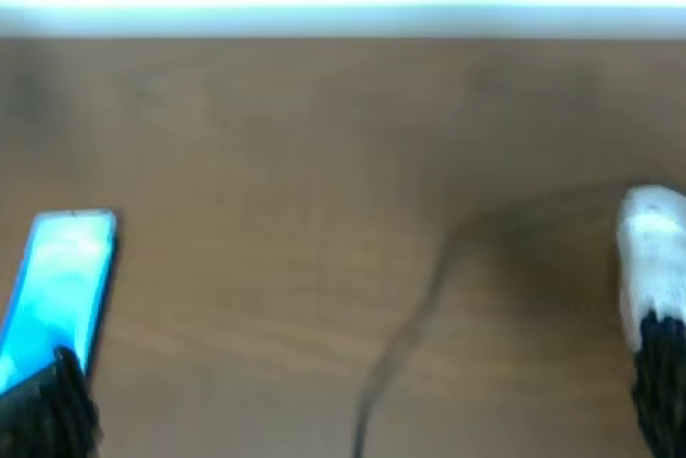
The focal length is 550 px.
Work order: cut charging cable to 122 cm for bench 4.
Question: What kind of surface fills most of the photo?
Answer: A brown, wood-look surface.

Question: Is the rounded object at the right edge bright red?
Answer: No, it is white.

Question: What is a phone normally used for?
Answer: It is used for making calls, sending messages and going online.

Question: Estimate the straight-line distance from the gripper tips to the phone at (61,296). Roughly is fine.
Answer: 0.40 meters

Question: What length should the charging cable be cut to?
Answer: The charging cable should be cut to 122 cm.

